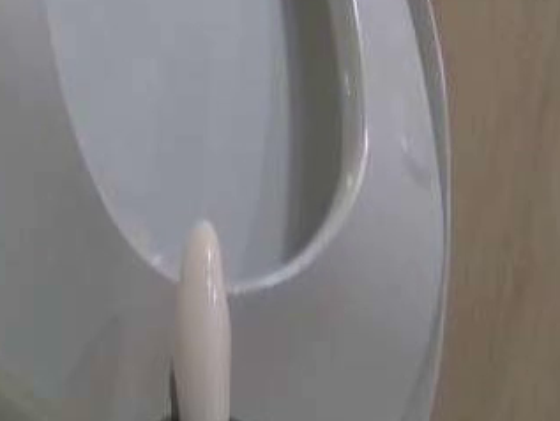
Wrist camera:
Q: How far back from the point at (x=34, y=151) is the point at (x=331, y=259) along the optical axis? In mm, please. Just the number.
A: 120
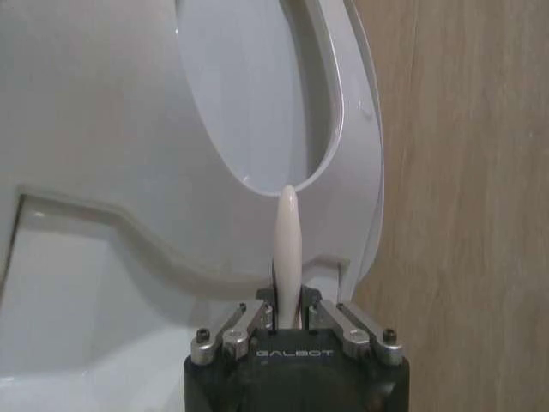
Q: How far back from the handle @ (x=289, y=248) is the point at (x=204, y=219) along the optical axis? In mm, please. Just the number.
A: 58
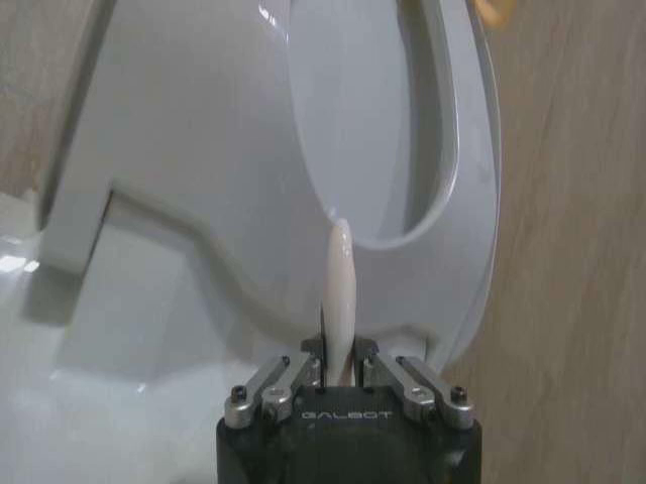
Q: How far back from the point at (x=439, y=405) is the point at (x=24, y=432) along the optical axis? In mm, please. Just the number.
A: 43
